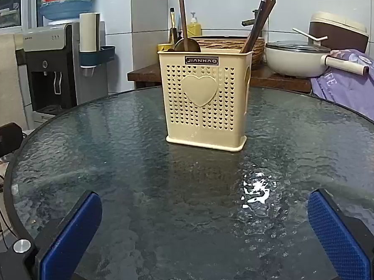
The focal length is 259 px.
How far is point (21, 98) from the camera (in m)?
1.053
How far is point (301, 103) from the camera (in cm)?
66.9
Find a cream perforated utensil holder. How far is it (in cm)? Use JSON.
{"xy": [207, 107], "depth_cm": 40.2}
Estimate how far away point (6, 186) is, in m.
0.291
